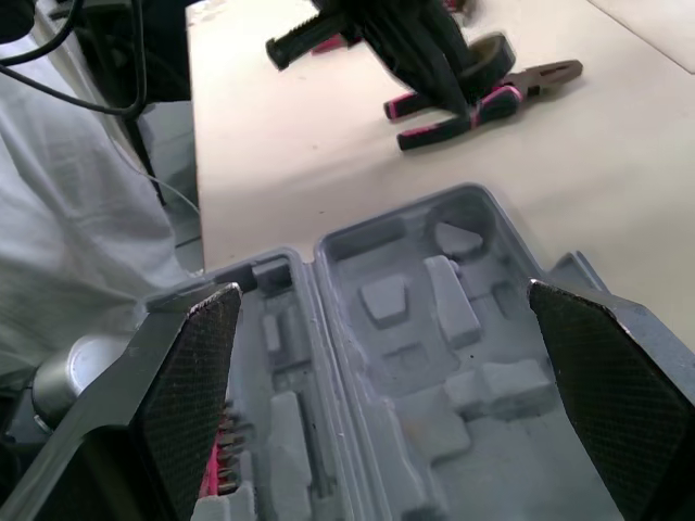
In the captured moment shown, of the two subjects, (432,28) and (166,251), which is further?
(166,251)

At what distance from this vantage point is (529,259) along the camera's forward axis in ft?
0.775

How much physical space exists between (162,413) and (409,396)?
0.178 metres

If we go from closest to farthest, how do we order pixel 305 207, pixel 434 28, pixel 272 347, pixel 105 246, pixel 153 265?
1. pixel 434 28
2. pixel 272 347
3. pixel 305 207
4. pixel 105 246
5. pixel 153 265

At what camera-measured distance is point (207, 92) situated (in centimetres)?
45.0

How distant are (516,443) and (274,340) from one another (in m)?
0.143

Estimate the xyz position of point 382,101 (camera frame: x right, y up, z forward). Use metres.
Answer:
(0.030, 0.140, 0.372)

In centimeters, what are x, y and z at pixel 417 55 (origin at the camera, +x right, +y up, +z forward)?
(3.2, 9.4, 19.3)

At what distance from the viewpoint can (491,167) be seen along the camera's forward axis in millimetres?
301

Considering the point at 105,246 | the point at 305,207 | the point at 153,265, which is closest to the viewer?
the point at 305,207

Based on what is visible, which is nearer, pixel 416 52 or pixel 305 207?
pixel 416 52

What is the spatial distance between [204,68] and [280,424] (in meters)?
0.420

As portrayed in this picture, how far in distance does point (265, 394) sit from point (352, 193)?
15.8 cm

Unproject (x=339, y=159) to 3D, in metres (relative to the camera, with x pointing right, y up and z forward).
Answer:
(-0.007, 0.083, 0.344)

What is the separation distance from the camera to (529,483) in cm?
19.0

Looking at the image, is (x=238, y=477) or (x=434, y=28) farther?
(x=238, y=477)

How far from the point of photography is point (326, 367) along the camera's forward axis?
0.748 feet

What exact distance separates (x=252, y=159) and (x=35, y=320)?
12.97 inches

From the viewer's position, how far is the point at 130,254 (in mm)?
751

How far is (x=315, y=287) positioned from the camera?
0.866 feet

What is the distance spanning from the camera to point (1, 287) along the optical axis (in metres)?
0.419

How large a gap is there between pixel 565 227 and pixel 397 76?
5.54 inches

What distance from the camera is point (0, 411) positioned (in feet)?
1.089
